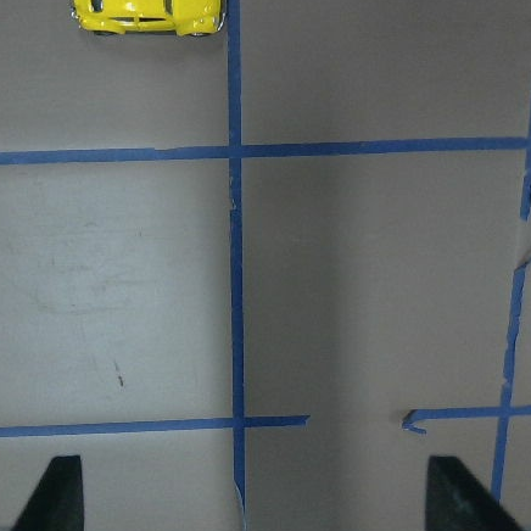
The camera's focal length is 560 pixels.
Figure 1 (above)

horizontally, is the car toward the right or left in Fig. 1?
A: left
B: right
A

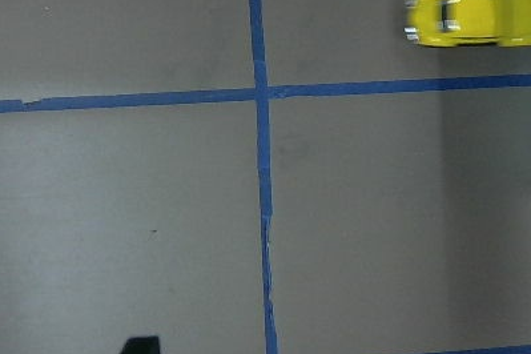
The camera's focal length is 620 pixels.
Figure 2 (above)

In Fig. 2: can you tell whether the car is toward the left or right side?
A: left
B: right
B

